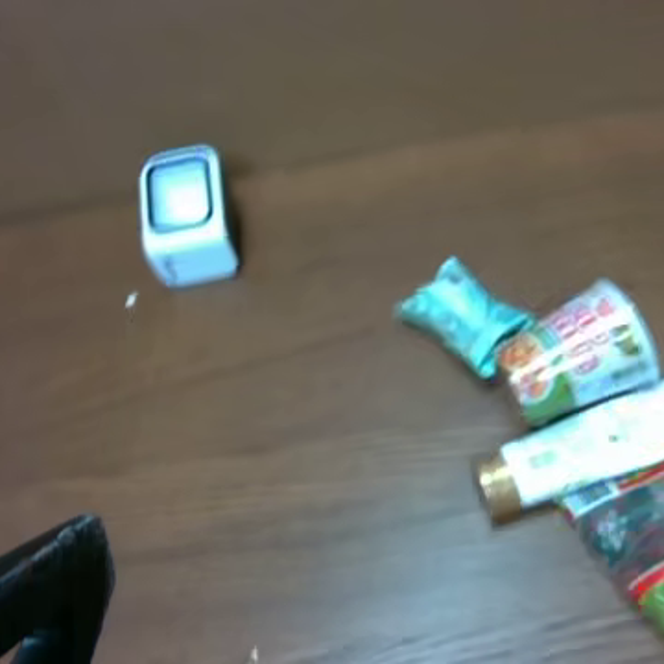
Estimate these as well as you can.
Width across the small can at (580, 358), please. [centimeters] That'd be about 11.2 cm.
Which object has the greater depth, the gold cap or the teal packet? the teal packet
Estimate the distance between the camera and the small can at (580, 358). [centimeters] About 46.0 cm from the camera.
What's the length of the vector from the teal packet at (452, 310) to the small can at (580, 358), in centimeters? Around 13.3 cm.
